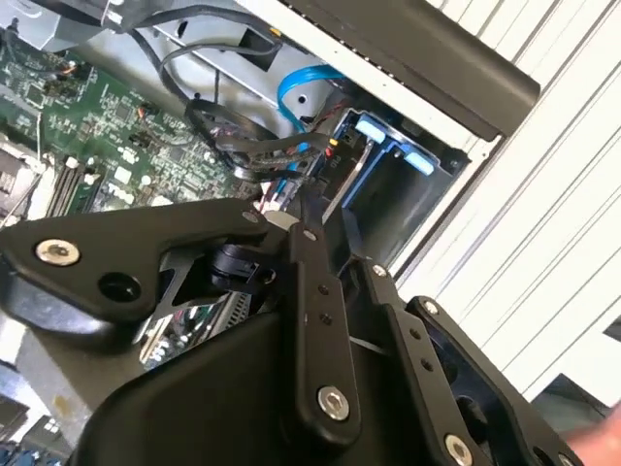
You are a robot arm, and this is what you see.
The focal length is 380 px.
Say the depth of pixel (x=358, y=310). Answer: I'd say 107 mm.
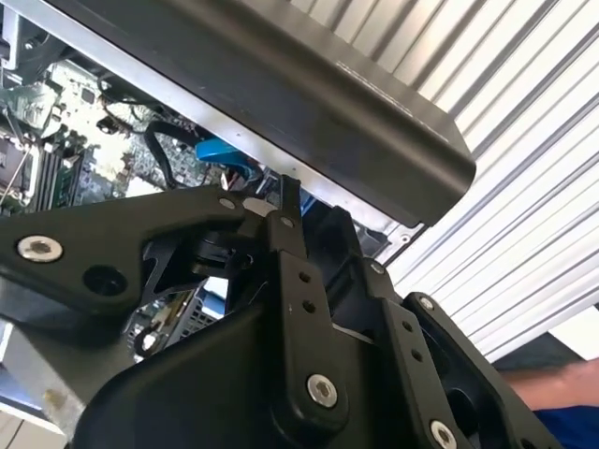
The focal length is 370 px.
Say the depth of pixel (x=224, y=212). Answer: I'd say 101 mm.
